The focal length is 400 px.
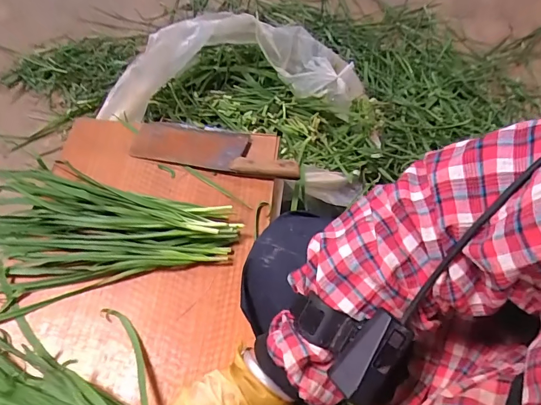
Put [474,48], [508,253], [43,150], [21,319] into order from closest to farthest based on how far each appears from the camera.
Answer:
1. [508,253]
2. [21,319]
3. [43,150]
4. [474,48]

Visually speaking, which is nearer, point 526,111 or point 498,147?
point 498,147

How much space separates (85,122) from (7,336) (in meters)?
0.355

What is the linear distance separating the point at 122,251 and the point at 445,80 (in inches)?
41.44

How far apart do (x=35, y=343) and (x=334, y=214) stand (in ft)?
1.715

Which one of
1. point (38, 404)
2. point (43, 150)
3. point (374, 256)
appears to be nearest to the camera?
point (374, 256)

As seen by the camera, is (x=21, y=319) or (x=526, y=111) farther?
(x=526, y=111)

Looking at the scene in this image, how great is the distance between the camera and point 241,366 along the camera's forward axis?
0.357 metres

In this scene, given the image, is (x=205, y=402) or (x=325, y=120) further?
(x=325, y=120)

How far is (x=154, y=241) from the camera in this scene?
55.9 centimetres

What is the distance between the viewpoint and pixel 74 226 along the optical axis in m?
0.572

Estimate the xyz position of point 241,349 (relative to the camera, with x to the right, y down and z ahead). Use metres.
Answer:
(-0.027, 0.138, 0.376)

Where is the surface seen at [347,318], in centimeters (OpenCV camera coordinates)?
(6.3, 9.5, 32.9)

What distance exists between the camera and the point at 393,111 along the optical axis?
3.307ft

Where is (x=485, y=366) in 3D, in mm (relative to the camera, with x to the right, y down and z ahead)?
(189, 144, 354)

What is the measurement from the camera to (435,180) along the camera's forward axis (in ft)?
0.946

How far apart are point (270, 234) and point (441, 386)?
0.768 feet

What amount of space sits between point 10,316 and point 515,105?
1.306 m

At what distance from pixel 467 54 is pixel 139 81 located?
1.055 m

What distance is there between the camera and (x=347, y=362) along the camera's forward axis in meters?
0.308

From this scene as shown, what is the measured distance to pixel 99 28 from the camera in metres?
1.441

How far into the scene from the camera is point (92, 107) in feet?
3.733

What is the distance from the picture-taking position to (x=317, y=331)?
331 mm
